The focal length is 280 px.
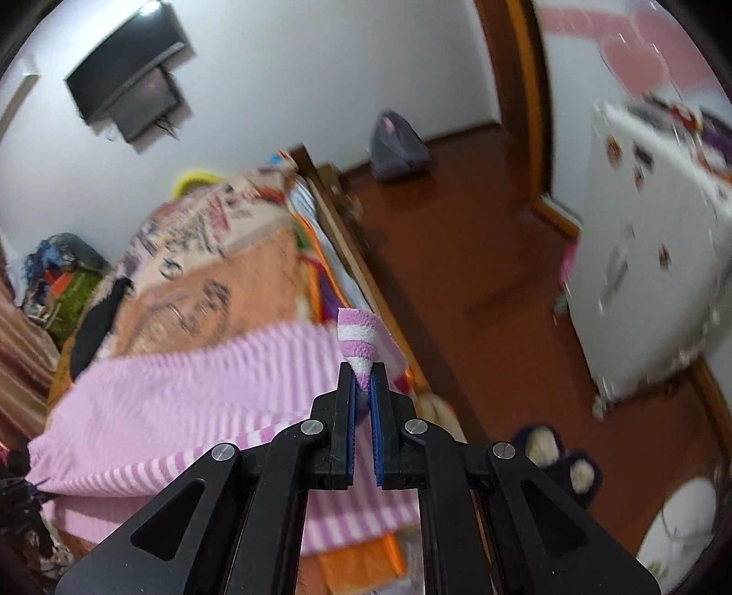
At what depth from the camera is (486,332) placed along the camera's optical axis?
0.759 m

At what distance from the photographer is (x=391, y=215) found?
126.0 cm

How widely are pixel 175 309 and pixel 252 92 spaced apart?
139.2 centimetres

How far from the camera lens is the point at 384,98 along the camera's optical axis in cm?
135.8

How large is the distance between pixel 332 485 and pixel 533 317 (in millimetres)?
849

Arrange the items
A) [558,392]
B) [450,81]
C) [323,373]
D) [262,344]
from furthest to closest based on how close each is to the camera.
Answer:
[450,81]
[558,392]
[262,344]
[323,373]

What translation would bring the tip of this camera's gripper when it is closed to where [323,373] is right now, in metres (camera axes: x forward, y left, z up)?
(0.118, 0.031, -0.025)

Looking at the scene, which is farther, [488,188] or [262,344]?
[488,188]

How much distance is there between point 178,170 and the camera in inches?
49.66

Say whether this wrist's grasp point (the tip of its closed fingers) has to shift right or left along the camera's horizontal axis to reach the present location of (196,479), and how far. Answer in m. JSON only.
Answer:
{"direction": "left", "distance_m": 0.042}

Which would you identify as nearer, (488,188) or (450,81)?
(488,188)

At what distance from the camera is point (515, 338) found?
2.338 ft

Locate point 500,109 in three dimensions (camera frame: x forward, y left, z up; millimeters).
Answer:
(1437, -1005, 1366)

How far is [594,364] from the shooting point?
48.9cm

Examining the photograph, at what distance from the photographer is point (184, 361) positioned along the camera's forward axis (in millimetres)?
283

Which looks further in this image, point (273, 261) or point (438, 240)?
point (438, 240)

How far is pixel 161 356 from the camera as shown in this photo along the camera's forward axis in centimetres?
28.8

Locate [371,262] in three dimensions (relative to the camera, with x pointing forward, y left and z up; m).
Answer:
(1.104, -0.057, 0.168)

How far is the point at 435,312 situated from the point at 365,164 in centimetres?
120.3

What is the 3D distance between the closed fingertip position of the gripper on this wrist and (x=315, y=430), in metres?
0.055

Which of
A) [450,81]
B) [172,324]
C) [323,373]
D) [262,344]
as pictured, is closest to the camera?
[323,373]

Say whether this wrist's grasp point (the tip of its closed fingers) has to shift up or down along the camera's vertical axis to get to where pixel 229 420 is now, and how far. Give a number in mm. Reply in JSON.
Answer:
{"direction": "down", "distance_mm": 67}

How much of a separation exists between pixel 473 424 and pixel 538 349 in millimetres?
280

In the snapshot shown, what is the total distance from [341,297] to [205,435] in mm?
264

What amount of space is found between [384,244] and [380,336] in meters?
1.046

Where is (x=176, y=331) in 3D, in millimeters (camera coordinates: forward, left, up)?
(359, 270, -40)

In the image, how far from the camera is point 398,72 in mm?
1250
